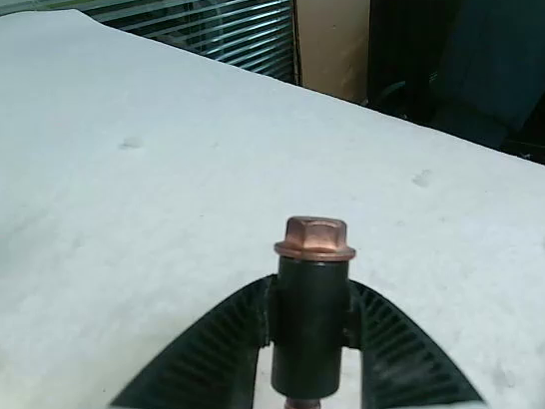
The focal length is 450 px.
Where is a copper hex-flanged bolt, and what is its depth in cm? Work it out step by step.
Pixel: (313, 238)
Edges: (314, 217), (314, 260)
Span in pixels = 260 - 217 = 43 px
Physical span: about 1.1 cm
Distance from the camera = focal length * physical span / span in pixels = 450 * 1.1 / 43 = 11.5 cm
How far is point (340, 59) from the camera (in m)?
1.078
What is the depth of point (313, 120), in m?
0.443
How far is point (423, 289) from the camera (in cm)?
27.9
